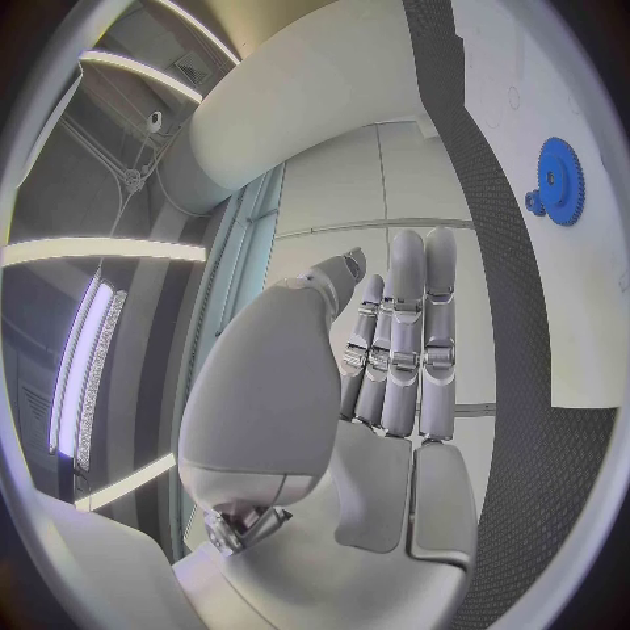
Depth to the point at (180, 334), please. (Unit: cm)
Answer:
158.3
Depth to the point at (362, 176), please. (Unit: cm)
Answer:
111.9
Depth to the point at (467, 398), please. (Unit: cm)
Answer:
66.0
Depth to the point at (261, 156), please. (Unit: cm)
Answer:
109.5
